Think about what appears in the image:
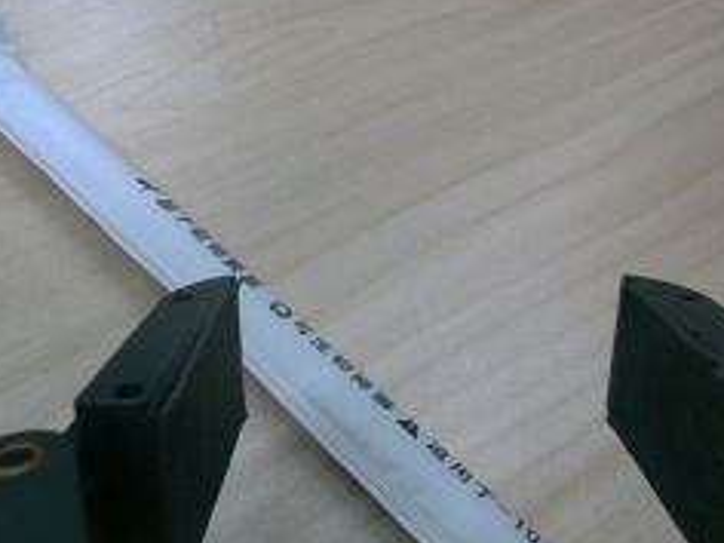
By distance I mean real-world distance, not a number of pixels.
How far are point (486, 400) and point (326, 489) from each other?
38 mm

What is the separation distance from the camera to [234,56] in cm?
19.1

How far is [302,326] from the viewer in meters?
0.15

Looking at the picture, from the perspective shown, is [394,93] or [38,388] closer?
[38,388]

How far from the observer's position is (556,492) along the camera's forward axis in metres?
0.13

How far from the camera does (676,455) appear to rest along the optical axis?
83 mm

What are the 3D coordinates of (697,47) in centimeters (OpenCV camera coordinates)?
(10.0, -6.6, 19.4)

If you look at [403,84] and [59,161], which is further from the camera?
[403,84]

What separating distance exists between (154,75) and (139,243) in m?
0.06

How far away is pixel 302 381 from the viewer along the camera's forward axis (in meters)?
0.14

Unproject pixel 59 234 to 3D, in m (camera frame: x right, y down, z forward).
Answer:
(-0.072, -0.009, 0.162)

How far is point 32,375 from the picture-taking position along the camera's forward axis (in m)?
0.14

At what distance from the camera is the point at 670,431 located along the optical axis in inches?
3.31

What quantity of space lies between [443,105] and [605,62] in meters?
0.05

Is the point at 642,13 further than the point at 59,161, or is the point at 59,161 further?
the point at 642,13

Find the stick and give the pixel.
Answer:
[253, 326]

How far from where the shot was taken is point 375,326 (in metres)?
0.15

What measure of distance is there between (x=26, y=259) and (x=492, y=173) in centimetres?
11.5
